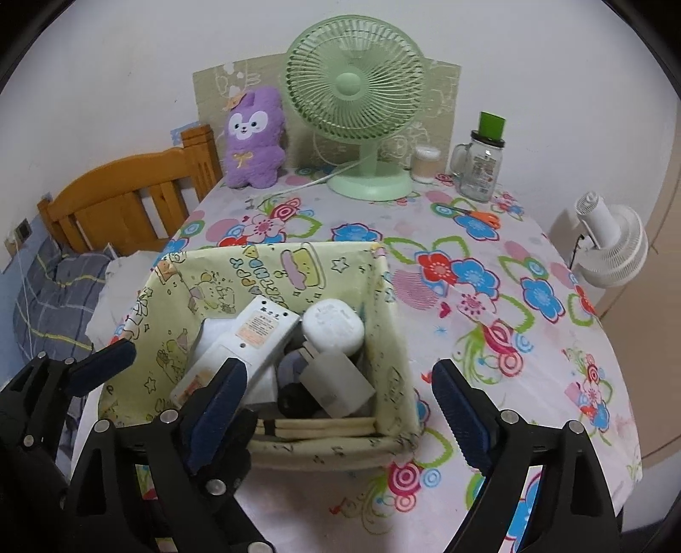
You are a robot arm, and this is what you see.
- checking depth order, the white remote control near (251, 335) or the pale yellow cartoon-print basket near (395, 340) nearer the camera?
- The pale yellow cartoon-print basket
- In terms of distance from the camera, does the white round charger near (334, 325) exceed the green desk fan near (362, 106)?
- No
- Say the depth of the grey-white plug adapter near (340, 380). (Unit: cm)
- 16.8 centimeters
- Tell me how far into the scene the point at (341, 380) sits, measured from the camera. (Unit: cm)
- 16.9 centimeters
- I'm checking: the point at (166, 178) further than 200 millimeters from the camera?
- Yes
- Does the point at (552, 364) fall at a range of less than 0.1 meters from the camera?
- No
